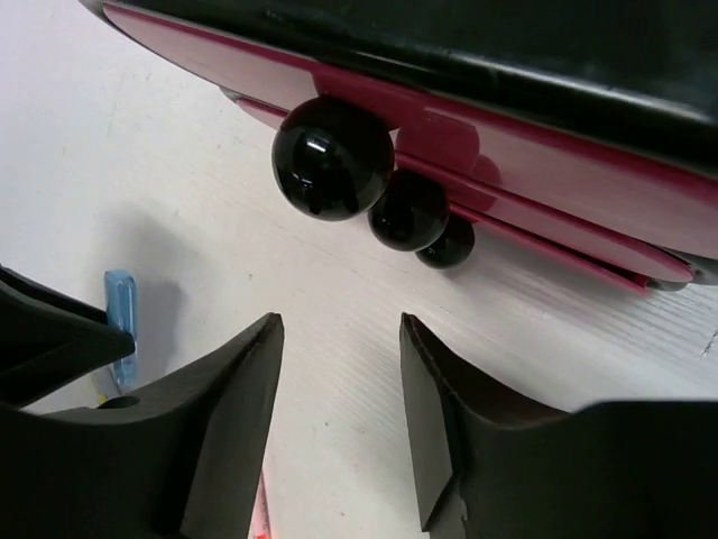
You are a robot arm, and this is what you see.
Input: open gripper how much for the knob @ (x=332, y=151)? A rough figure will do.
Output: 28 millimetres
Input: distance camera the blue pen @ (x=120, y=289)
A rough figure will do.
Output: 282 millimetres
